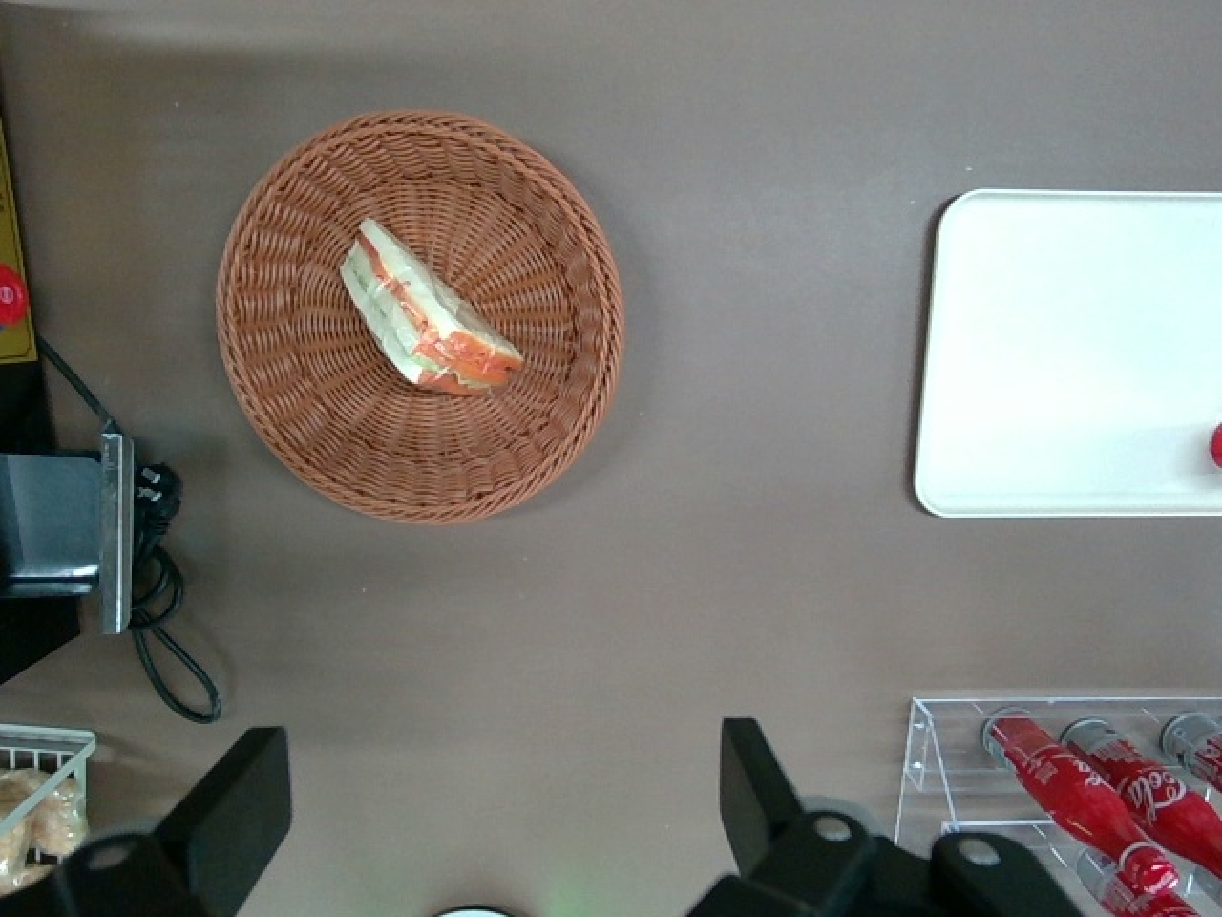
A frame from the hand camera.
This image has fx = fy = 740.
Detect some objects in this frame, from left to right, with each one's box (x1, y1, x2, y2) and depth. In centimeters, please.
red emergency stop button: [0, 264, 29, 327], 53.3 cm
white wire basket: [0, 724, 97, 837], 62.8 cm
plastic-wrapped bread: [0, 768, 88, 858], 61.1 cm
brown wicker basket: [218, 111, 624, 523], 56.3 cm
wrapped sandwich: [340, 220, 523, 395], 46.7 cm
clear plastic bin: [894, 697, 1222, 915], 68.9 cm
white rectangular tray: [915, 189, 1222, 518], 61.3 cm
red cola bottle: [983, 709, 1178, 894], 56.4 cm

